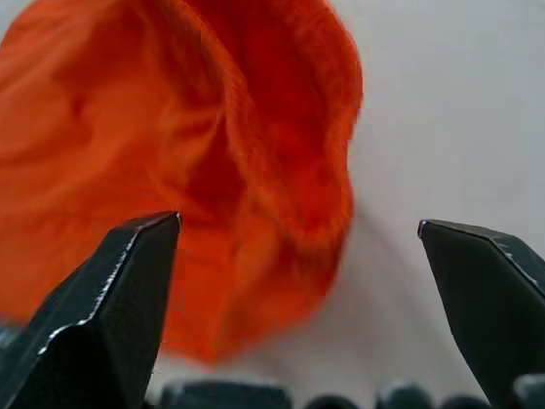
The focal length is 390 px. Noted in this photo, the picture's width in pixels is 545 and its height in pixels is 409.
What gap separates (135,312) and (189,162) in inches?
5.18

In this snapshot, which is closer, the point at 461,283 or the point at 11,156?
the point at 461,283

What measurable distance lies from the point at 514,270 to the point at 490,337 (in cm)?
1.5

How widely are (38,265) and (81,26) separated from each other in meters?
0.169

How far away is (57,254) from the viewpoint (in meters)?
0.195

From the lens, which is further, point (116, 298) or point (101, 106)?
point (101, 106)

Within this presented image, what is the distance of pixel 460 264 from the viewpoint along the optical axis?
8.5 cm

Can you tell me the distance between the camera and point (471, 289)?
0.080 m

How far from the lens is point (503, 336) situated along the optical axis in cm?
7.0

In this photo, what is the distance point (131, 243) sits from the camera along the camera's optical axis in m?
0.071

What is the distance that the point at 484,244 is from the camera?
76 mm

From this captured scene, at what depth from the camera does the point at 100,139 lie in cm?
22.1

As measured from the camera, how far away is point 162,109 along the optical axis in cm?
21.7

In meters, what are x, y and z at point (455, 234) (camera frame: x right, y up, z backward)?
(0.042, -0.007, -0.087)

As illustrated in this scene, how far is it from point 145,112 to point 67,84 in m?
0.059

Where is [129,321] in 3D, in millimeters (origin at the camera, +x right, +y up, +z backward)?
(-24, -20, -65)

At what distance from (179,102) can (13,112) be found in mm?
106

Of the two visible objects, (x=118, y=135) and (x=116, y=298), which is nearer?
(x=116, y=298)

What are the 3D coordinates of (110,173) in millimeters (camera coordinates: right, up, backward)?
(-88, 17, -209)

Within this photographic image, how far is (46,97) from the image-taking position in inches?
9.08

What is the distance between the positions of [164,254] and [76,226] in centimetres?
14.0
